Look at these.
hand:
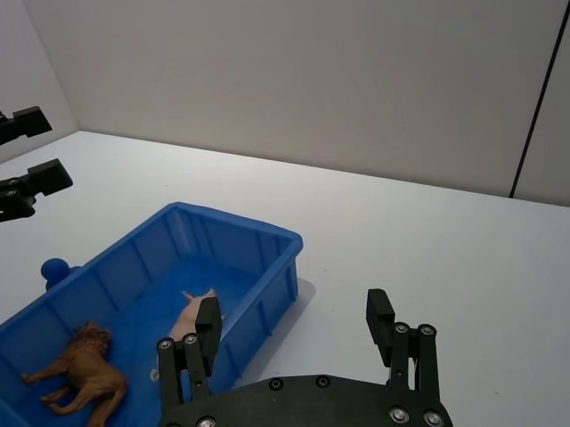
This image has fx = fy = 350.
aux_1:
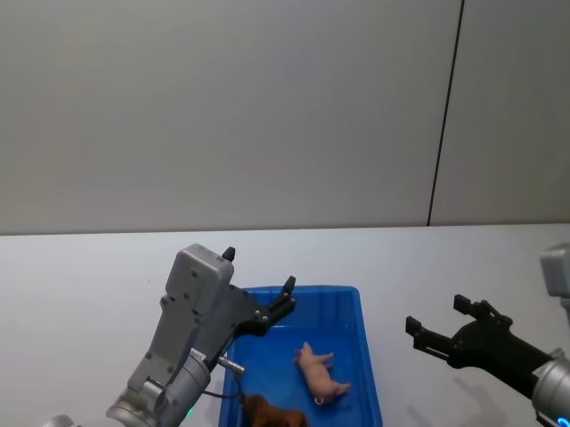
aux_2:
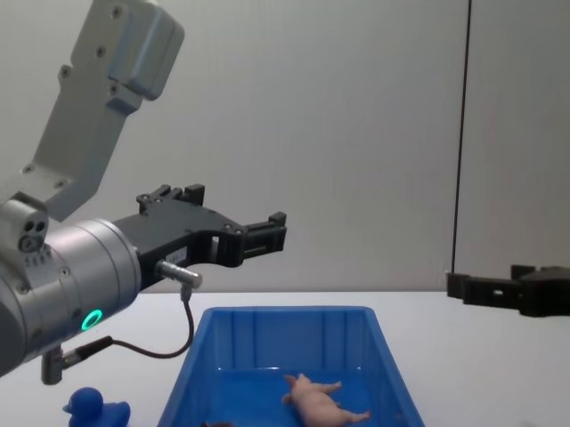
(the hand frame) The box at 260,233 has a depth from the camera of 0.353 m.
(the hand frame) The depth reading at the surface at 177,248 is 0.424 m.
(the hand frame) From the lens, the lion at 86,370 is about 0.285 m away.
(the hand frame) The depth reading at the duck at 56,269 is 0.387 m.
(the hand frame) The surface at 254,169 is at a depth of 0.609 m.
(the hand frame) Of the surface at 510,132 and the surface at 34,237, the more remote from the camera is the surface at 34,237.
